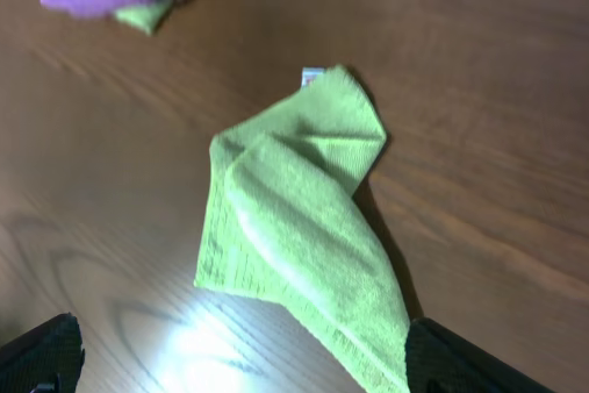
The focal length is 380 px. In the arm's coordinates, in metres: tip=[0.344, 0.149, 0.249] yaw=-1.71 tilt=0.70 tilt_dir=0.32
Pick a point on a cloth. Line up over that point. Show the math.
Cloth: at (293, 254)
Where the gripper would land: (340, 300)
Offset right in the picture ≈ -0.035 m
Offset up in the picture ≈ 0.038 m
Picture right, in the arm's axes = (cos(yaw), sin(yaw)) = (cos(-1.71), sin(-1.71)) = (-0.139, -0.990)
Picture up, in the arm's axes = (-sin(yaw), cos(yaw)) = (0.990, -0.139)
Move = offset right × picture right + offset up × picture up = -0.035 × (-0.139, -0.990) + 0.038 × (0.990, -0.139) = (0.042, 0.029) m
New position = tip + move = (0.344, 0.149) + (0.042, 0.029) = (0.386, 0.178) m
Length of the move = √(0.042² + 0.029²) = 0.051 m
Lined up to begin with (within 0.02 m)? 0.051 ≥ 0.02, so no
